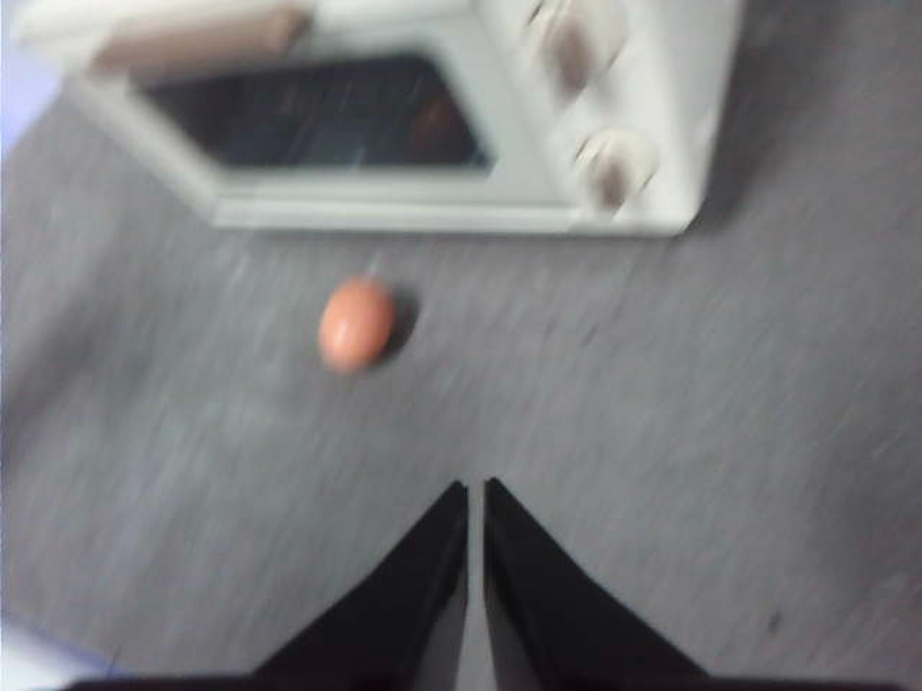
1. Could you work out how far sideways the hand must move to line up with the egg located at <353, 326>? In m, please.
Probably 0.071 m to the left.
2. Depth to the egg located at <353, 326>, please. In m, please.
Roughly 0.386 m from the viewpoint.
